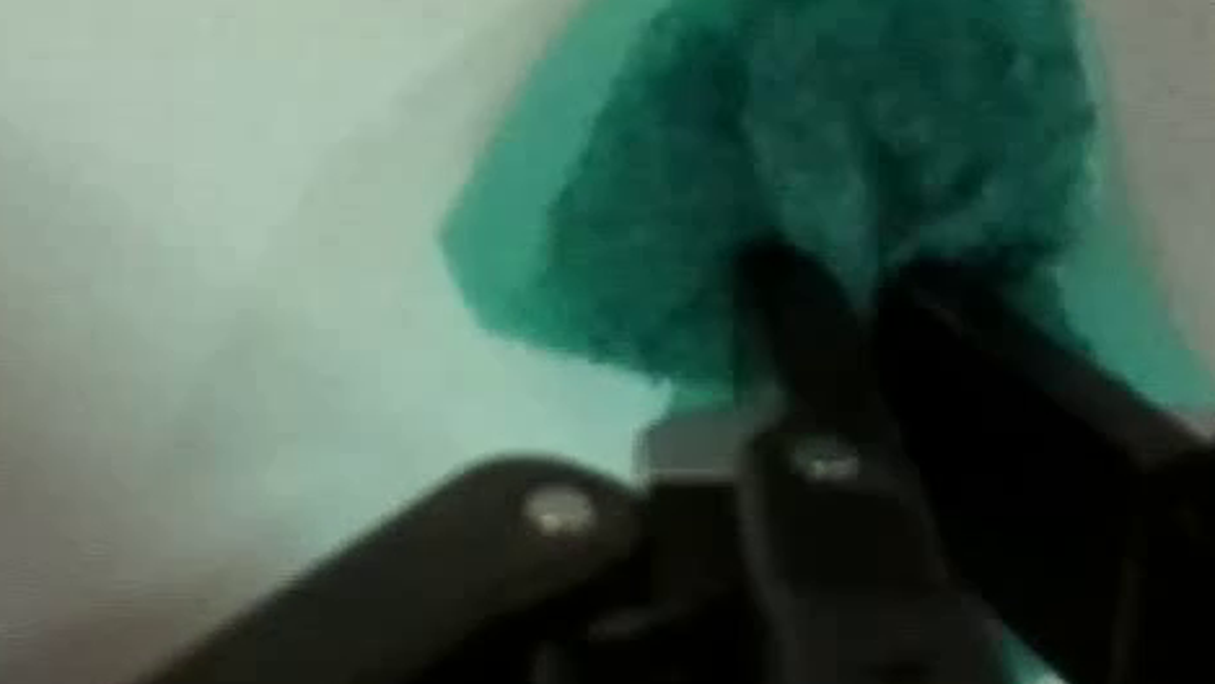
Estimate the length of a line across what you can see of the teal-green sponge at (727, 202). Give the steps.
Real size ≈ 6.1 cm
Edge pixels: (461, 298), (1100, 69)
Size in the image = √((1100 - 461)² + (298 - 69)²) = 679 px
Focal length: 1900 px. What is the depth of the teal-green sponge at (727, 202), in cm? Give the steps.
Distance = focal length × real size / size in the image = 1900 × 6.1 / 679 = 17.1 cm
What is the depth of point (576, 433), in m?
0.192
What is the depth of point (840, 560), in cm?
11.1
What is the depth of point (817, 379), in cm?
14.1
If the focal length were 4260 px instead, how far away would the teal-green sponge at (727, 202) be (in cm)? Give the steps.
Distance = focal length × real size / size in the image = 4260 × 6.1 / 679 = 38.3 cm
